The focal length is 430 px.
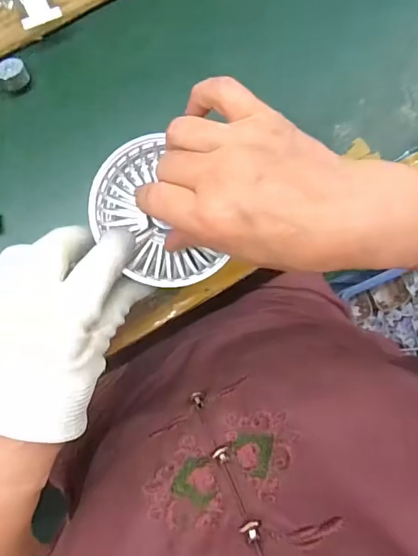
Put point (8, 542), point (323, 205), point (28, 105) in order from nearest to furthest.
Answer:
point (323, 205), point (8, 542), point (28, 105)

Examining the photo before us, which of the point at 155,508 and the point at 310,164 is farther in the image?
the point at 155,508

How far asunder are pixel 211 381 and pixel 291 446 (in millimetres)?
91

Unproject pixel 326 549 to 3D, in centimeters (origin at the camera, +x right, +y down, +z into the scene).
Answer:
(5.0, 11.7, 20.1)

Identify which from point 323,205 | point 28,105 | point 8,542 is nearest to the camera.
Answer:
point 323,205

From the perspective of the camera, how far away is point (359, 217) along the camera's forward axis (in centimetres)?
19.8

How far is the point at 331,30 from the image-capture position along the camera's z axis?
0.365 m

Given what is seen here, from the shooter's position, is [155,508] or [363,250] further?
[155,508]

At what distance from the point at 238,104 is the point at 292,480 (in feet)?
0.629

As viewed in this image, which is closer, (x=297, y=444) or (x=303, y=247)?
(x=303, y=247)

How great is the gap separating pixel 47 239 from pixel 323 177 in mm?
137

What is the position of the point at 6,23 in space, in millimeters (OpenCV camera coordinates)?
(-161, -203, 322)

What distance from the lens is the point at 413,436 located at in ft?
0.729

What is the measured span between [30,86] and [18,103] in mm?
18

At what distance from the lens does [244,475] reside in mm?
248

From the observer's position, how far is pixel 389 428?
0.232 m

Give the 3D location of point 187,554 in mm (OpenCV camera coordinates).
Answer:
(-12, 136, 224)

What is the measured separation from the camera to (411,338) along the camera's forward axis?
1113mm

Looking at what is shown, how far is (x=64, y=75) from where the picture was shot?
0.347 m

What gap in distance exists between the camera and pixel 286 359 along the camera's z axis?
0.311 metres

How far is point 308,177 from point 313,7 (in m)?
0.259

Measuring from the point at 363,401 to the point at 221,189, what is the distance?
14.5 centimetres

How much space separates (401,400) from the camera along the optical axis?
0.241m
